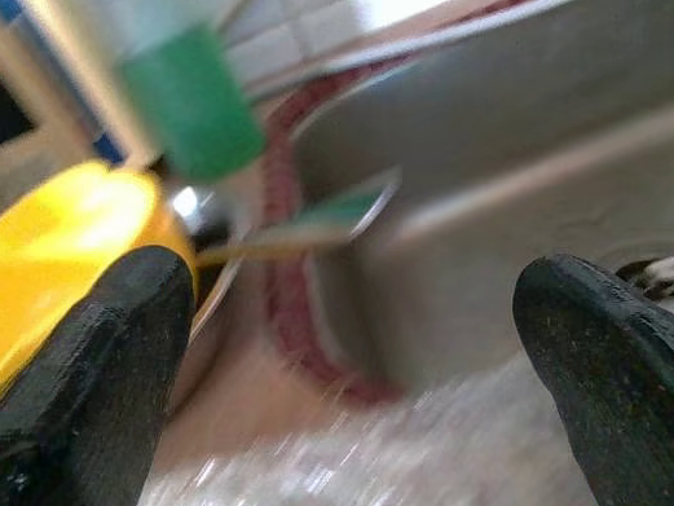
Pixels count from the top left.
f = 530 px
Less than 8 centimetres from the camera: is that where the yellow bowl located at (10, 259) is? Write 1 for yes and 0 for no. 0
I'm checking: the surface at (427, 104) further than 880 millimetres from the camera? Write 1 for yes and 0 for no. 0
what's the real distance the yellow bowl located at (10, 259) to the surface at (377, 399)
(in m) 0.152 metres
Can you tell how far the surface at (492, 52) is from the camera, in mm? 389 millimetres
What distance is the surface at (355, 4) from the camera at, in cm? 44.5 centimetres
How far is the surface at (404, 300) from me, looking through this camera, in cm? 39.7 centimetres
